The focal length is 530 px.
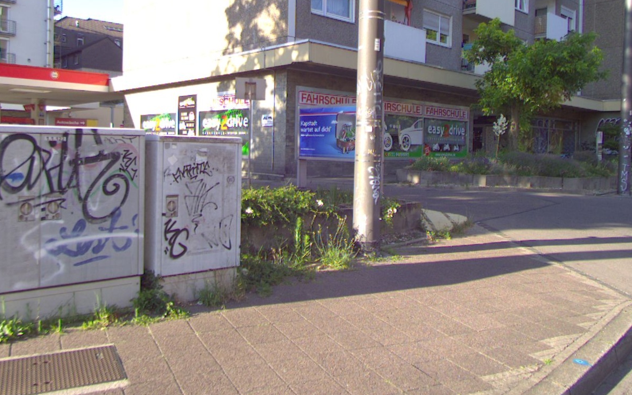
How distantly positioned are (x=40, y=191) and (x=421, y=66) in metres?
17.6

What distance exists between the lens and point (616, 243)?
28.1ft

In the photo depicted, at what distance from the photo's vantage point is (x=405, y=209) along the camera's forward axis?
8.07 m

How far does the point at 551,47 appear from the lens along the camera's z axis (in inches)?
686

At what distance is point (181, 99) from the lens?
21655 millimetres

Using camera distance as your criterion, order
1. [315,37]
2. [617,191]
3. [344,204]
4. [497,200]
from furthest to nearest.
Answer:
[617,191] > [315,37] > [497,200] > [344,204]

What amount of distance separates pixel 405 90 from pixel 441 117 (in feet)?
9.56

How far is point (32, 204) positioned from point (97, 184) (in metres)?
0.47

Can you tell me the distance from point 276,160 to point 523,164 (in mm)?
7602

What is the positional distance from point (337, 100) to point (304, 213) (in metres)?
3.17

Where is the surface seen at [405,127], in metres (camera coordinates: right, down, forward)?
(3.58, -2.74, 21.64)

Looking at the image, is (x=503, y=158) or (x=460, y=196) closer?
(x=460, y=196)

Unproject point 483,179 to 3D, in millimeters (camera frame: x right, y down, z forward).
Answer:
(4998, -546, 16534)

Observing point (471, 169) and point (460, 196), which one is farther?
point (471, 169)

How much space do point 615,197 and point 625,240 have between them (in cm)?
673

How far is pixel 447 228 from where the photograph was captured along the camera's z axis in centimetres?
813

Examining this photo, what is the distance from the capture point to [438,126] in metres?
23.3

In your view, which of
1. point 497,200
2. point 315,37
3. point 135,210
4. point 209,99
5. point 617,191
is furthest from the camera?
point 209,99

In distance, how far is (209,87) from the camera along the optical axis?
20266 millimetres

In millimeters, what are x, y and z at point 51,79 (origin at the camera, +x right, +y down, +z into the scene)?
(-12584, -5368, 23868)

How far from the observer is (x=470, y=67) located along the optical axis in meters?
24.3

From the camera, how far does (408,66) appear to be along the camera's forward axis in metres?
19.0

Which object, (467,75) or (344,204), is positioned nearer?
(344,204)
